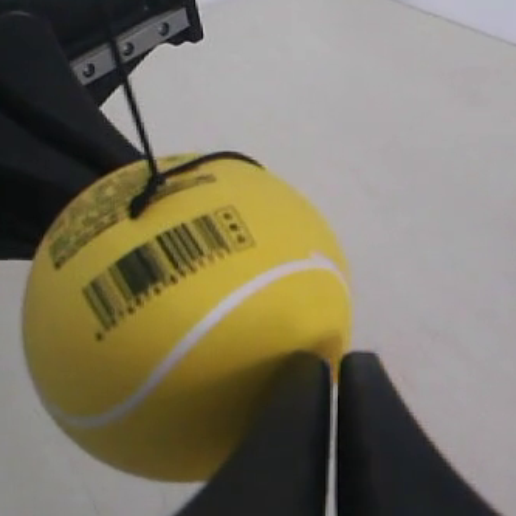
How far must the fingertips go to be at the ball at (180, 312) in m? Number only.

0.03

